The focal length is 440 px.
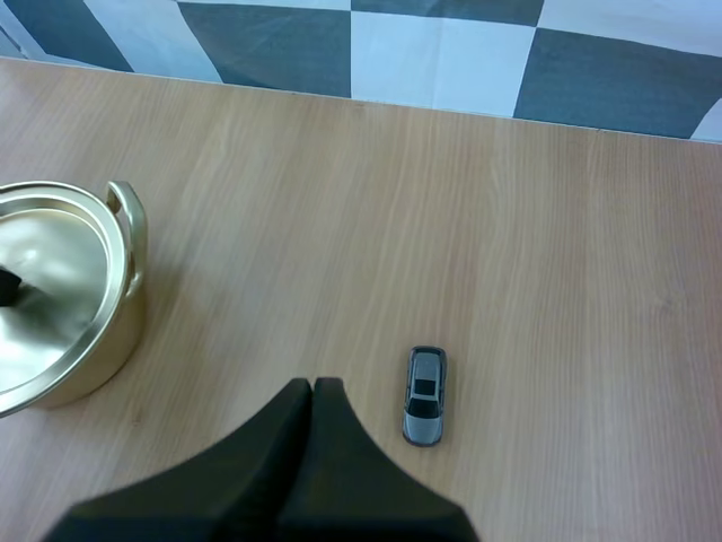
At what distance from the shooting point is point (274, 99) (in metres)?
0.435

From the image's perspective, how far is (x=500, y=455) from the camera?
294 millimetres

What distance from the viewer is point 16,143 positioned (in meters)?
0.432

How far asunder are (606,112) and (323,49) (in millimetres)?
262

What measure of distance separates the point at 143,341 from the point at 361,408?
0.585 feet

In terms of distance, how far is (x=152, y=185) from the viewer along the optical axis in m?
0.401

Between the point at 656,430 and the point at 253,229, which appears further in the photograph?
the point at 253,229

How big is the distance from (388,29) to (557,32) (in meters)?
0.138

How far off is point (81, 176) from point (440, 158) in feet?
1.106

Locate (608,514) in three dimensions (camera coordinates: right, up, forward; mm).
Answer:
(156, -153, 276)

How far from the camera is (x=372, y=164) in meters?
0.396

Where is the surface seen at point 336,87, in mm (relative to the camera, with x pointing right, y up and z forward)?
(-26, 184, 427)

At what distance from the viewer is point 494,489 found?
0.286 m

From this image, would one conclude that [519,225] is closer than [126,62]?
Yes

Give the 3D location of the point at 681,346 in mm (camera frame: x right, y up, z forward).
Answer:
(232, -52, 316)

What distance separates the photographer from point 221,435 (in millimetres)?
309

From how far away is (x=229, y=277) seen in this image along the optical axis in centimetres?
35.9

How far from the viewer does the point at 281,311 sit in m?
0.344

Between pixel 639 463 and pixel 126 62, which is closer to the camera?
pixel 639 463

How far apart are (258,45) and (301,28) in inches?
1.92

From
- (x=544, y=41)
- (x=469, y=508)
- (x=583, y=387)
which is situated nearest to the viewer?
(x=469, y=508)

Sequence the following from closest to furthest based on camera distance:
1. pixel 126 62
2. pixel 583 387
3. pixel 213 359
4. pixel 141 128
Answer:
pixel 583 387, pixel 213 359, pixel 141 128, pixel 126 62

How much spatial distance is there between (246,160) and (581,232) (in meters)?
0.301
